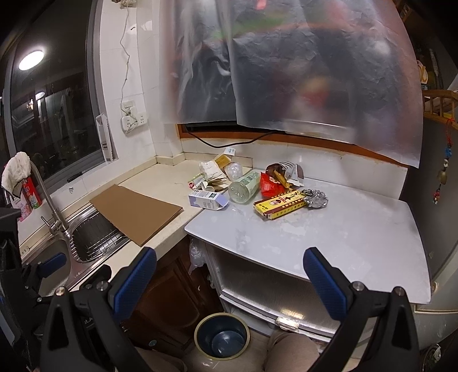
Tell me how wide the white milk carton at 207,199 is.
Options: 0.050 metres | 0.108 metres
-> 0.050 metres
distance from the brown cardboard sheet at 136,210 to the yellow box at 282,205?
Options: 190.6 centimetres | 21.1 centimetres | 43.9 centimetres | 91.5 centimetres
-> 43.9 centimetres
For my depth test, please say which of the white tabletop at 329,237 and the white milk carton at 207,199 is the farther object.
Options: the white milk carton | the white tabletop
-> the white milk carton
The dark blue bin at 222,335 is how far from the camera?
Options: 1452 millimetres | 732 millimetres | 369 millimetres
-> 732 millimetres
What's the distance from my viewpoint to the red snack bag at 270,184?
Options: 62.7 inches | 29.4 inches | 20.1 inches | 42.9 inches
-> 20.1 inches
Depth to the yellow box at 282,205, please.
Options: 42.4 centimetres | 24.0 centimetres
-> 42.4 centimetres
